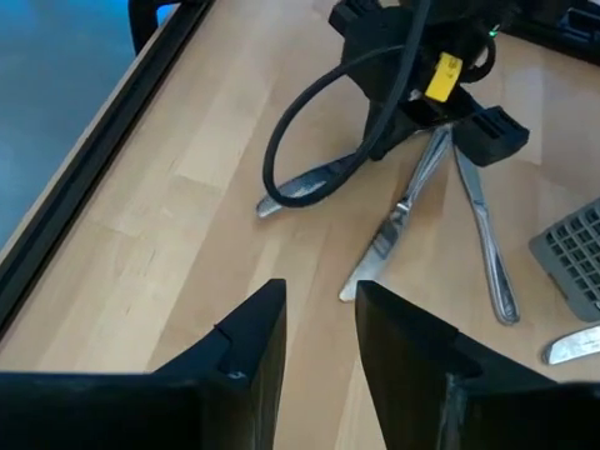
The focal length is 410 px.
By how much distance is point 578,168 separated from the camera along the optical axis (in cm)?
43.7

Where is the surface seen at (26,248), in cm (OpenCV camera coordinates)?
(-19.8, 1.7, 27.8)

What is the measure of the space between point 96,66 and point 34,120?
0.304 m

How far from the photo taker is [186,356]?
2.53 inches

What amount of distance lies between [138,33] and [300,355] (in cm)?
36.2

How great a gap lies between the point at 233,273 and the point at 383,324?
0.804 ft

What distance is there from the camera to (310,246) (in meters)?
0.339

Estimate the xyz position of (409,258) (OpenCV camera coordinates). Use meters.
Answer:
(0.092, 0.028, 0.352)

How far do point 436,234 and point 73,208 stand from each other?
0.306 m

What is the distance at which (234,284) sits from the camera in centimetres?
31.2

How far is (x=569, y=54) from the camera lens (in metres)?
0.513

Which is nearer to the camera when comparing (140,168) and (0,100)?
(140,168)

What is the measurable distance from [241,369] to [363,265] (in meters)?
0.285

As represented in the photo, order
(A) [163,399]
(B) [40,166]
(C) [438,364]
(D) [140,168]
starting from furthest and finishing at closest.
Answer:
(B) [40,166] → (D) [140,168] → (C) [438,364] → (A) [163,399]

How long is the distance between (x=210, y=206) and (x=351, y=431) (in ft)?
0.663

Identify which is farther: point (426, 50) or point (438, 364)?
point (426, 50)

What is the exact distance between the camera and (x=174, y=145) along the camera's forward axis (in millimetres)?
354

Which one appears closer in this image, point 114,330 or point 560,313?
point 114,330

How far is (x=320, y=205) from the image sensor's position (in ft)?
1.176

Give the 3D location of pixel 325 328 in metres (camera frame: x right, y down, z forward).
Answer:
(0.019, 0.079, 0.312)

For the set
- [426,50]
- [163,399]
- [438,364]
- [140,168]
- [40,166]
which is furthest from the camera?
[40,166]

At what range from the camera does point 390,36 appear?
0.263 metres

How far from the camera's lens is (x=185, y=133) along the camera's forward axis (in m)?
0.362
